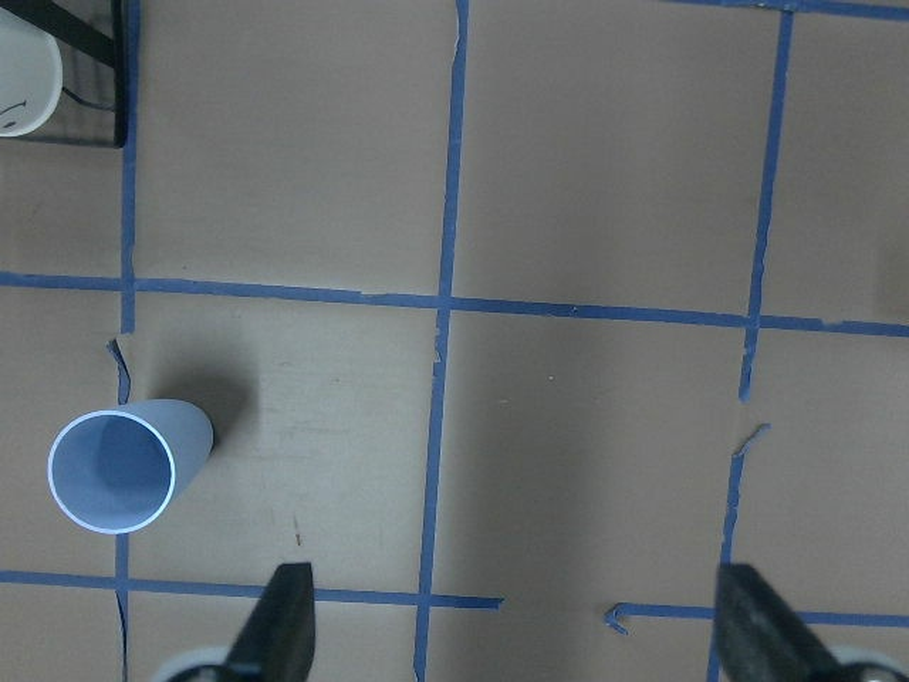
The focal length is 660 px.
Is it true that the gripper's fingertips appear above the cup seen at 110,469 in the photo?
no
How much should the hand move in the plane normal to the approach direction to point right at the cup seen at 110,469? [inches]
10.2 in to the left, 2.5 in down
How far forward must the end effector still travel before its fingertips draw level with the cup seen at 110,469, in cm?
29.3 cm
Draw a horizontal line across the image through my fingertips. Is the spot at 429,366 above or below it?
above
